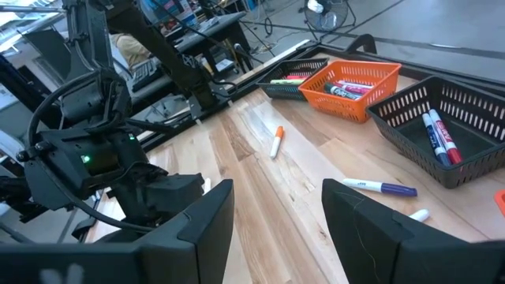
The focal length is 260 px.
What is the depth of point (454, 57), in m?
1.925
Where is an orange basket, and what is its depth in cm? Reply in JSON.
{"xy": [375, 74], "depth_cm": 46.2}
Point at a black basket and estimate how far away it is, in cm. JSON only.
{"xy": [470, 109], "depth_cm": 32.0}
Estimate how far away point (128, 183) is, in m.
0.317
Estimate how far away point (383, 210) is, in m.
0.075
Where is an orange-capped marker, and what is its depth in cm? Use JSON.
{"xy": [279, 133], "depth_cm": 50.0}
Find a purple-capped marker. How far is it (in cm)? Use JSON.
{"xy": [383, 188], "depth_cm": 31.0}
